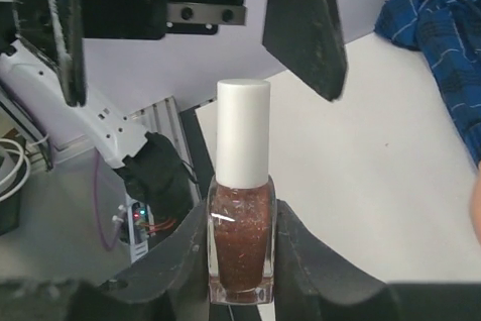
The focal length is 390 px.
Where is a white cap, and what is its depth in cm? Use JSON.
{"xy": [242, 98], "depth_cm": 11.0}
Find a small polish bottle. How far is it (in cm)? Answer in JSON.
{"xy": [242, 206], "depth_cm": 11.3}
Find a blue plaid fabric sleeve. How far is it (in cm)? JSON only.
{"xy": [464, 6], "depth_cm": 68.6}
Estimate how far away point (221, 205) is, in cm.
11.3
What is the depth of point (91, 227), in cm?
69.4
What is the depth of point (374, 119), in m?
0.660
